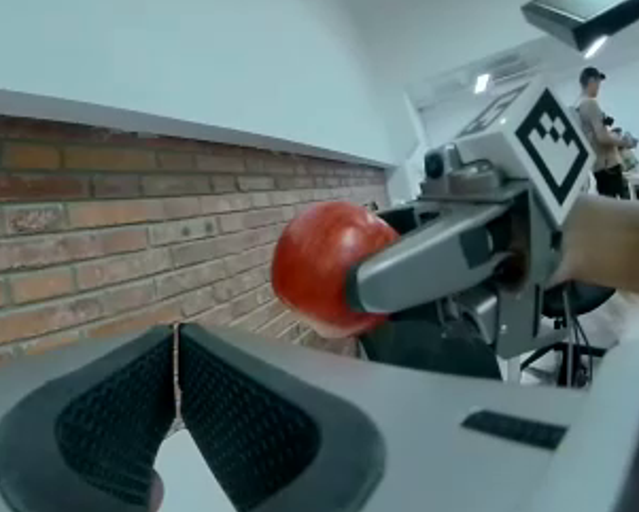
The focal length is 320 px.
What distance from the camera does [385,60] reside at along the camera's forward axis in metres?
2.933

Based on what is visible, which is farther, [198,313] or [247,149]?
[247,149]

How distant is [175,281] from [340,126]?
1.200 metres

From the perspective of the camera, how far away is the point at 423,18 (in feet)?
8.988

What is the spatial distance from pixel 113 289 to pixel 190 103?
1.401 feet

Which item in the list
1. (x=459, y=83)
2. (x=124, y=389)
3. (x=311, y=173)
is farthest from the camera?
(x=459, y=83)

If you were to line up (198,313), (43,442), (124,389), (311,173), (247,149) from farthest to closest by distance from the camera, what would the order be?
(311,173)
(247,149)
(198,313)
(124,389)
(43,442)

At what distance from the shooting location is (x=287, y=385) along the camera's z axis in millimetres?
83

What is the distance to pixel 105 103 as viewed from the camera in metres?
0.389

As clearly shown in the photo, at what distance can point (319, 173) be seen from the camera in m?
1.590

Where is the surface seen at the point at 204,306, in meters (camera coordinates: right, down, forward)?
(-0.275, 0.136, 0.784)

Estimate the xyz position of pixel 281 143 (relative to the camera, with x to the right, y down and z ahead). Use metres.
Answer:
(-0.108, -0.360, 1.011)

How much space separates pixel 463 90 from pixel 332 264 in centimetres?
516.9

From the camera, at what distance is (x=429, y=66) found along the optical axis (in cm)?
287.5

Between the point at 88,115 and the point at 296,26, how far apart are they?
4.056 feet

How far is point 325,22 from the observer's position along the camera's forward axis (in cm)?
177.2

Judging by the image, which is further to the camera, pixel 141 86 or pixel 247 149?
pixel 247 149

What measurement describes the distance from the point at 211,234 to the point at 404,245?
734 millimetres

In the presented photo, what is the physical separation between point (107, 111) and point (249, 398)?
53.7cm

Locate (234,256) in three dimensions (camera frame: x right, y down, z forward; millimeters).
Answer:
(-235, 5, 909)

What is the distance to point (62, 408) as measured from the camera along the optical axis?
0.056m

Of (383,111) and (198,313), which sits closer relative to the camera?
(198,313)

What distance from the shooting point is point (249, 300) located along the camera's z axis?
0.963m
